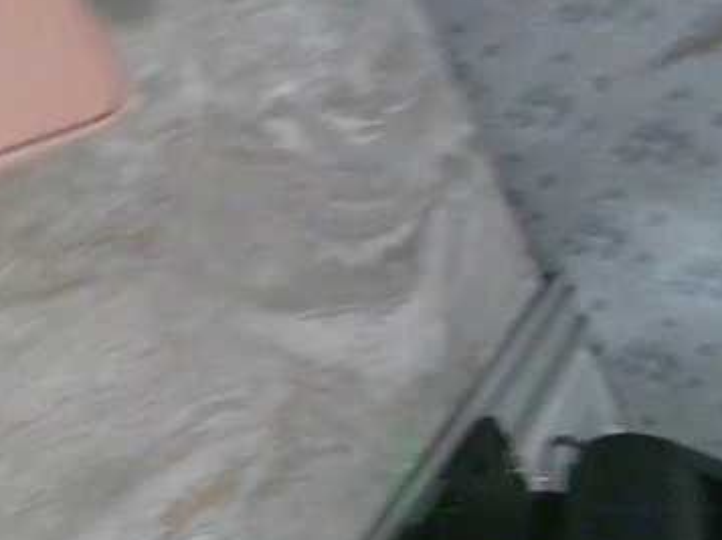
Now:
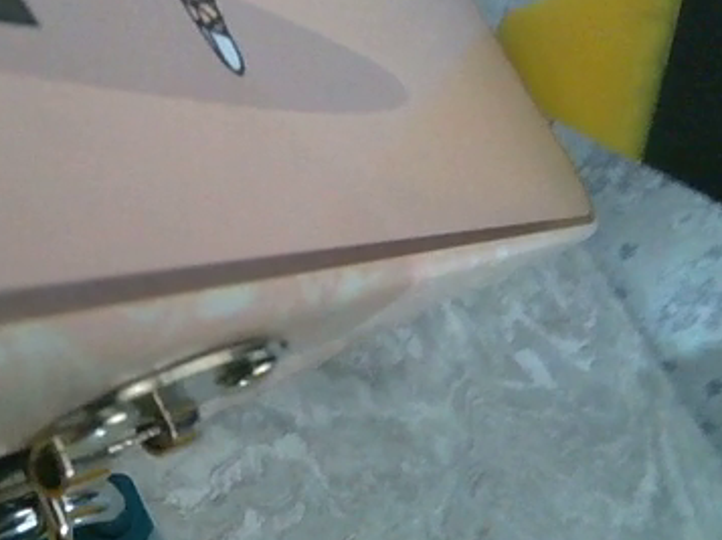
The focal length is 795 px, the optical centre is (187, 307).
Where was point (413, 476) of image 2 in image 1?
[87, 185]
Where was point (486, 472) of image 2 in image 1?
[173, 195]
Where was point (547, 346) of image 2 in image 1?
[313, 120]
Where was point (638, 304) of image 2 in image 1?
[491, 100]
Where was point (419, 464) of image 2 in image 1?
[97, 178]
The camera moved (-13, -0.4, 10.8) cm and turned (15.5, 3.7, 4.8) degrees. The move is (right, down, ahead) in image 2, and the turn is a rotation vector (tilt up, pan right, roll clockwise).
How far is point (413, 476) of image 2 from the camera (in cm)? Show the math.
Match in image 1: (87, 185)
Lens distortion: small
With the camera's turn undone = (87, 185) rotated by (-15.5, -3.7, -4.8) degrees = (34, 412)
Shift in x = 34 − 413 = -379 px
Pixels from centre = 34 − 187 = -153 px
Depth = (focal length × move right − pixels from centre × move ahead) ÷ shift = (795 × (-13) − (-153) × 10.8) ÷ (-379) = (-10335 − (-1652.4)) ÷ (-379) = -8682.6 ÷ (-379) = 22.9 cm
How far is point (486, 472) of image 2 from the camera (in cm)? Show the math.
Match in image 1: (173, 195)
Lens distortion: small
With the camera's turn undone = (173, 195) rotated by (-15.5, -3.7, -4.8) degrees = (121, 415)
Shift in x = 121 − 486 = -365 px
Pixels from centre = 121 − 187 = -66 px
Depth = (focal length × move right − pixels from centre × move ahead) ÷ shift = (795 × (-13) − (-66) × 10.8) ÷ (-365) = (-10335 − (-712.8)) ÷ (-365) = -9622.2 ÷ (-365) = 26.4 cm
